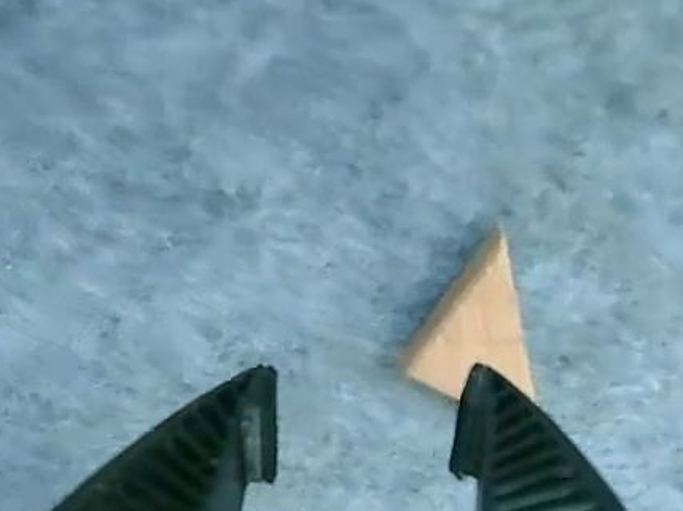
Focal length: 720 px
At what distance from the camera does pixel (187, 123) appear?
13 centimetres
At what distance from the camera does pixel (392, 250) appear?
14 centimetres
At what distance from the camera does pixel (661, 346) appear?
15 centimetres
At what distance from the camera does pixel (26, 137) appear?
14 centimetres
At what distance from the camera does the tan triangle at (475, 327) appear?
14 centimetres
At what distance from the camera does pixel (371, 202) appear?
14 centimetres
